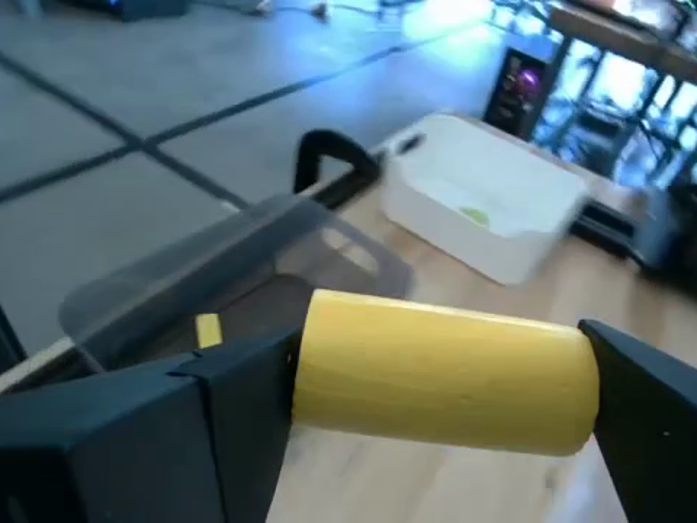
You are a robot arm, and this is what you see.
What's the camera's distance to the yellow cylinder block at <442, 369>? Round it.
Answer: 0.09 m
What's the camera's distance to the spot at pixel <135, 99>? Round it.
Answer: 2.35 m
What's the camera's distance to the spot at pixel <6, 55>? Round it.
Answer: 2.46 m
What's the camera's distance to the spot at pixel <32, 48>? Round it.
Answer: 2.56 m
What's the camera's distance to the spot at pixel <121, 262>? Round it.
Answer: 1.57 m
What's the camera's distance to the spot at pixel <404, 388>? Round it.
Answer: 0.09 m
